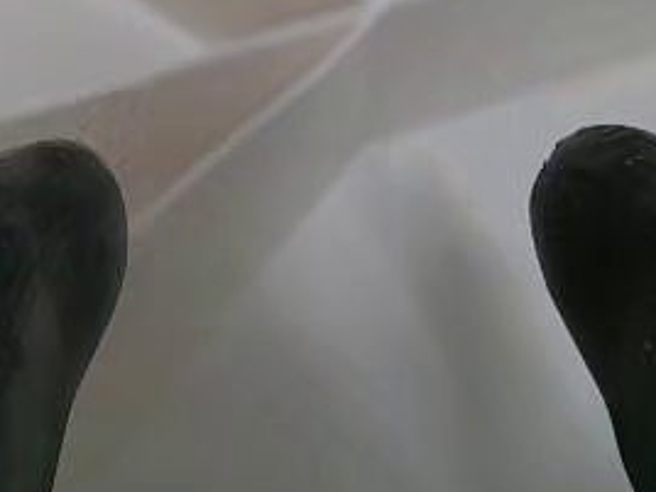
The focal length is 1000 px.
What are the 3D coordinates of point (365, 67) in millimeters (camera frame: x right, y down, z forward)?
(5, -25, 138)

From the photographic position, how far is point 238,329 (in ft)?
0.44

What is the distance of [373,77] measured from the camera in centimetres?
13.9

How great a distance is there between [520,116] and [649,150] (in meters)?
0.06

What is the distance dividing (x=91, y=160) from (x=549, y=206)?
0.147ft

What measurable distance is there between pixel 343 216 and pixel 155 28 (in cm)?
4.7

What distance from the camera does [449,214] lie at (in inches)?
5.64

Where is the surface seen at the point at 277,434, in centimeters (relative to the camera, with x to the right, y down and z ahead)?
(-0.7, 2.4, 12.9)

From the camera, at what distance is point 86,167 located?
9.0cm

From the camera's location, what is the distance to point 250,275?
0.14 metres

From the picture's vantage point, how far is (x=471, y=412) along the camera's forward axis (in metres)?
0.13

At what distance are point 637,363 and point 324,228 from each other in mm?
64

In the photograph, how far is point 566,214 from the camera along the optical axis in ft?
0.31

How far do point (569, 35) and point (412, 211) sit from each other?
3.6 centimetres

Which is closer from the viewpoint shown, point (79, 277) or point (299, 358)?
point (79, 277)

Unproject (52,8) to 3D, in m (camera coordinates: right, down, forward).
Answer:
(-0.047, -0.040, 0.163)

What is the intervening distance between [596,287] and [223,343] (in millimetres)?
58

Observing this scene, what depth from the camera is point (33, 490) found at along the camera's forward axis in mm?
70

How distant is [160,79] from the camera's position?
12.9 cm
